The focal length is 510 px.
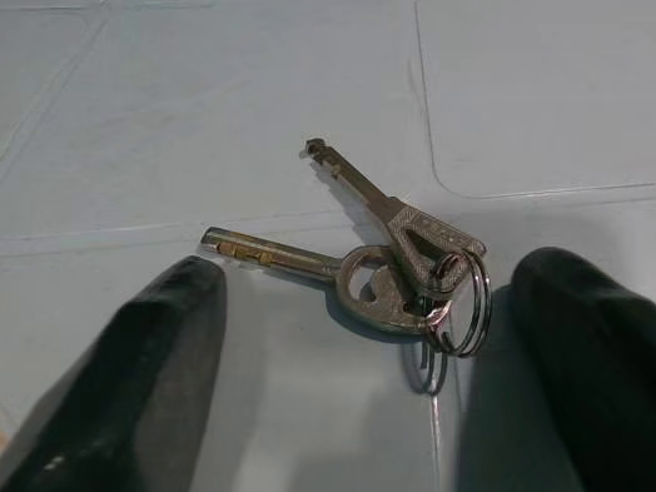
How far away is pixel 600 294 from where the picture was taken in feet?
0.25

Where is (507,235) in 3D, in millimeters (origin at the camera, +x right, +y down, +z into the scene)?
(43, -2, 121)

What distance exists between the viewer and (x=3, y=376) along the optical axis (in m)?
0.10

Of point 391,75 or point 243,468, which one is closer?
point 243,468

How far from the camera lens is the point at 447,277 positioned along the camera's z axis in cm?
10.7

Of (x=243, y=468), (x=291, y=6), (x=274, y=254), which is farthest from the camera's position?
(x=291, y=6)

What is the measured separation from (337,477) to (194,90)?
12.2 cm

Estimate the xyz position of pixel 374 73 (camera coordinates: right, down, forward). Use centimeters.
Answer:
(1.6, -5.7, 16.7)

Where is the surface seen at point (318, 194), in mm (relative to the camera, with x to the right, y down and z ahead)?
(-2, -13, 130)

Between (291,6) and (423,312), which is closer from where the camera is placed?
(423,312)

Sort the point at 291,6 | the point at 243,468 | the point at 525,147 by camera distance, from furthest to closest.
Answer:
the point at 291,6, the point at 525,147, the point at 243,468

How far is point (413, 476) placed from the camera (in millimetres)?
86

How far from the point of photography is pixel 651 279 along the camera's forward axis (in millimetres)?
113

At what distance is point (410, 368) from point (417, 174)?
57 mm

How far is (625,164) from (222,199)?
0.11 m

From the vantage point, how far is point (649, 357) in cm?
6.4

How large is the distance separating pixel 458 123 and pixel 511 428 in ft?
0.30

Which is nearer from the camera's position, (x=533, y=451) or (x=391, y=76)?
(x=533, y=451)

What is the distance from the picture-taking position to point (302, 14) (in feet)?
0.63

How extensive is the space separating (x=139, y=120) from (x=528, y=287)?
0.12 m

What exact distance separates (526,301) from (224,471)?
63 mm

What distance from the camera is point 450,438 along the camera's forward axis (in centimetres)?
9.0

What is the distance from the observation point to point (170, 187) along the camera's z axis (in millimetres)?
132
